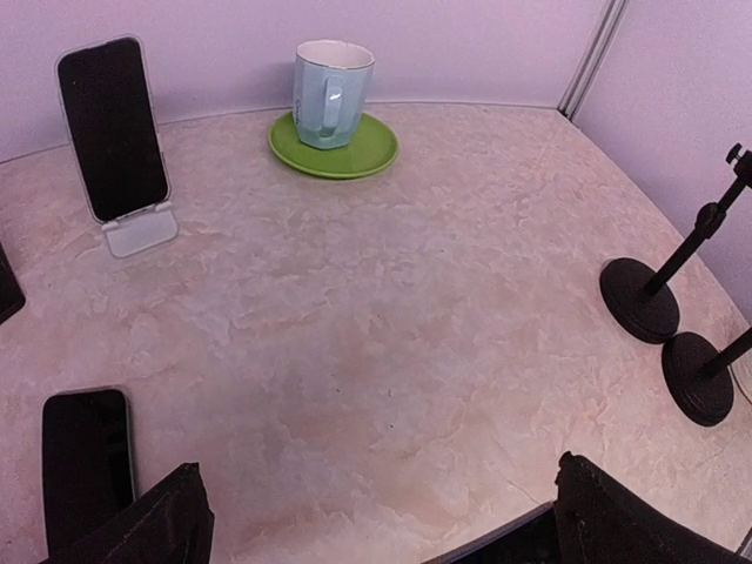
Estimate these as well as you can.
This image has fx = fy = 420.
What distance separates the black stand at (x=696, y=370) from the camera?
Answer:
340 mm
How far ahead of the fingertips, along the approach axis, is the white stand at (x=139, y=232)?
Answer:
258 mm
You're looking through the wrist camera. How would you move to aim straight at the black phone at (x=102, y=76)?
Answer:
212 mm to the left, 122 mm up
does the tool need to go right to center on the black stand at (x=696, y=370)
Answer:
yes
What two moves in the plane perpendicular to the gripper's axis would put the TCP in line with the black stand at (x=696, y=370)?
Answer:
335 mm to the right, 146 mm down
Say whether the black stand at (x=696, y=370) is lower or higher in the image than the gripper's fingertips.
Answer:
higher
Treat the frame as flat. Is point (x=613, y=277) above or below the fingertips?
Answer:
above
